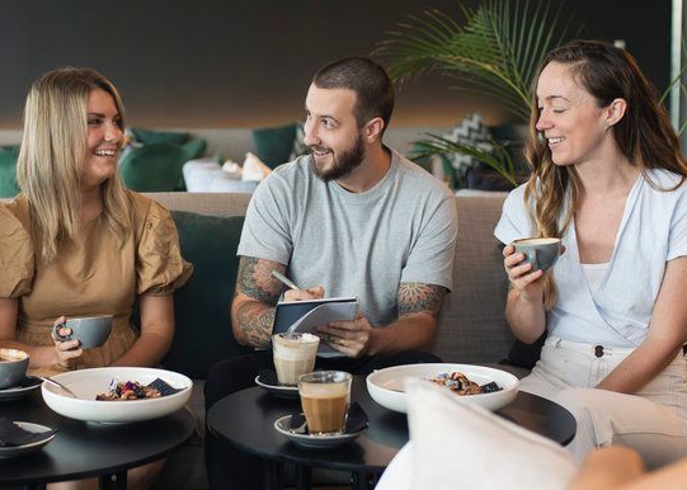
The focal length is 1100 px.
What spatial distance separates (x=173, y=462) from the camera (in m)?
2.66

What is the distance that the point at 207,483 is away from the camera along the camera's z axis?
268cm

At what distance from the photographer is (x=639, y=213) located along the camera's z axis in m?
2.60

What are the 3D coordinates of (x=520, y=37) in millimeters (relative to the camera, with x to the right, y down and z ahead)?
(593, -701, 3741)

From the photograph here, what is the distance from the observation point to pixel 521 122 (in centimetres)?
1019

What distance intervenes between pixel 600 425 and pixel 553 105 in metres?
0.79

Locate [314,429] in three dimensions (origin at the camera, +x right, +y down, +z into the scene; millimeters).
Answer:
(-49, 303, 1804)

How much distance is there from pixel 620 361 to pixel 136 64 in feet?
23.7

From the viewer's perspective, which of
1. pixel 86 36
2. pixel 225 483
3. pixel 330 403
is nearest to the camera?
pixel 330 403

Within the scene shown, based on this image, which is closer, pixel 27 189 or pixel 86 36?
pixel 27 189

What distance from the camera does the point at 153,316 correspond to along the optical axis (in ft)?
9.17

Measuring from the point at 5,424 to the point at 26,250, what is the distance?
94cm

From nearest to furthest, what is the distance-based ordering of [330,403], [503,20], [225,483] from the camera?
[330,403] < [225,483] < [503,20]

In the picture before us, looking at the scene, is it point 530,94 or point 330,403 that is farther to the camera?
point 530,94

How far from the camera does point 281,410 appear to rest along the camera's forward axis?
6.62 feet

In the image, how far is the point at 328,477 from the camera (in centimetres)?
268

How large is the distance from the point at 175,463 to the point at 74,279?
52cm

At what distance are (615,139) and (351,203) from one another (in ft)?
2.21

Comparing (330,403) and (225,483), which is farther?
(225,483)

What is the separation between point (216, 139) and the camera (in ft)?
29.6

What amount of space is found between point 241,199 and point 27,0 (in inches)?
242

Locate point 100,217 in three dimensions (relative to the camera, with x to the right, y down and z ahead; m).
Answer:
(-0.62, -0.07, 2.78)

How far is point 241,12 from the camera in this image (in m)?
9.29
